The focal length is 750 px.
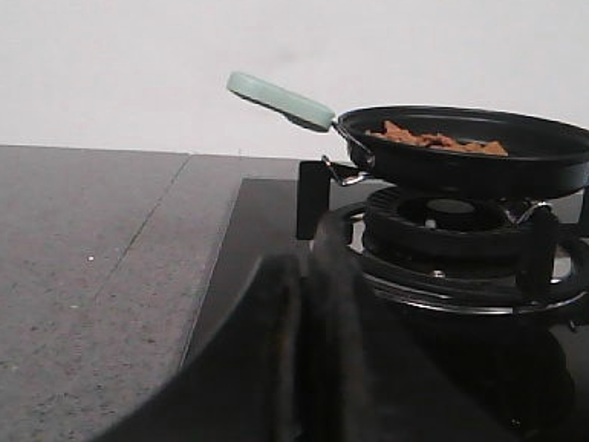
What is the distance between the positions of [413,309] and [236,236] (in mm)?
162

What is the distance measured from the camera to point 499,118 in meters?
0.538

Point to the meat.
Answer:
(439, 138)

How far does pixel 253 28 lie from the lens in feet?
2.371

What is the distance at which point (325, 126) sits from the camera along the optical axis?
41.9 cm

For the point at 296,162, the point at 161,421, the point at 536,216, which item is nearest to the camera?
the point at 161,421

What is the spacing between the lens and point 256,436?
0.225 feet

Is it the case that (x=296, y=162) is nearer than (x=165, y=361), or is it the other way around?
(x=165, y=361)

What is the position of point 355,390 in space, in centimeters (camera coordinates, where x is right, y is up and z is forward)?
(0.7, -1.8, 8.3)

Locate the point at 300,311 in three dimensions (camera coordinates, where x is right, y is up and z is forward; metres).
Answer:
(0.001, -0.014, 0.117)

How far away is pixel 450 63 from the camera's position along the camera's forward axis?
73.0 centimetres

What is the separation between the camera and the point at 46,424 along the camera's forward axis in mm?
317

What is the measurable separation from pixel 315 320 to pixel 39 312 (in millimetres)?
326

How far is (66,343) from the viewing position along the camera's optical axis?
38.2 cm

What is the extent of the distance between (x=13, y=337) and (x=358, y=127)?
0.249 m

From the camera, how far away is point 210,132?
76.0 cm

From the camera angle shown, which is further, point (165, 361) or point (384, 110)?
point (384, 110)

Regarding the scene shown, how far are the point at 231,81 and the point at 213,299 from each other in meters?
0.121
